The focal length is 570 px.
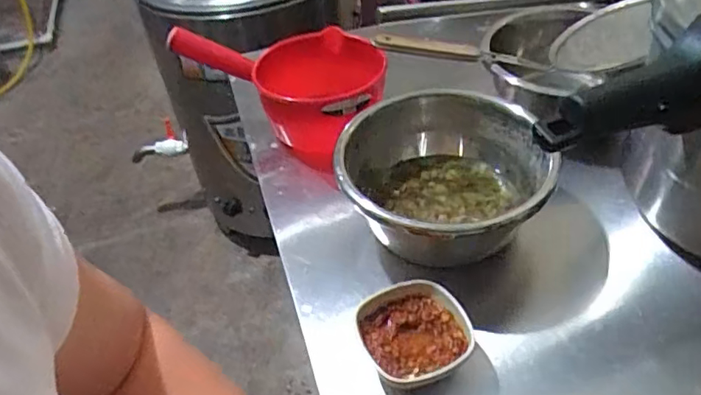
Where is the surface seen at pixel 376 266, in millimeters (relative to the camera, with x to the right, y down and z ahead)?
(30, 78, 650)

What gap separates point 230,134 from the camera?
1.408 meters

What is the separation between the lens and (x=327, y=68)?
846mm

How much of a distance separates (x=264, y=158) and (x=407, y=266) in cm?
28.7

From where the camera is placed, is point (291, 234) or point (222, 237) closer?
point (291, 234)

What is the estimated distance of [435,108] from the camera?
0.700 meters

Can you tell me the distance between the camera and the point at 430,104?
0.698 metres

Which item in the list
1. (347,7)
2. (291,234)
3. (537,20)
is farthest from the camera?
(347,7)

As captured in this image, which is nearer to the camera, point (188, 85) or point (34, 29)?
point (188, 85)

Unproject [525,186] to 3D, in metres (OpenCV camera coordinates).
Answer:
(0.204, -0.012, 0.665)

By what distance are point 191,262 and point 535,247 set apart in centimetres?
120.6

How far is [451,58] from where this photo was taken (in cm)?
74.2

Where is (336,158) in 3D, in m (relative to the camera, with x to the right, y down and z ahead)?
(-0.015, -0.041, 0.610)

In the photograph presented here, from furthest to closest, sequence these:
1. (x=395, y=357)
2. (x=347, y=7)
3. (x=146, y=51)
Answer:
(x=146, y=51), (x=347, y=7), (x=395, y=357)

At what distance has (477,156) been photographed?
0.718 metres

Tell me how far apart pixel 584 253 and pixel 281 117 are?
0.447 m

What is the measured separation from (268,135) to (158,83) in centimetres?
204.4

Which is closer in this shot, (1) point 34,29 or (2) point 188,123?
(2) point 188,123

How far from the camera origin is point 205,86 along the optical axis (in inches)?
51.30

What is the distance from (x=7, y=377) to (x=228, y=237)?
5.324 ft

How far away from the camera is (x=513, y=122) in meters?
0.659

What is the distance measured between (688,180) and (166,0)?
38.60 inches

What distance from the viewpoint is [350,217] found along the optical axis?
26.52 inches
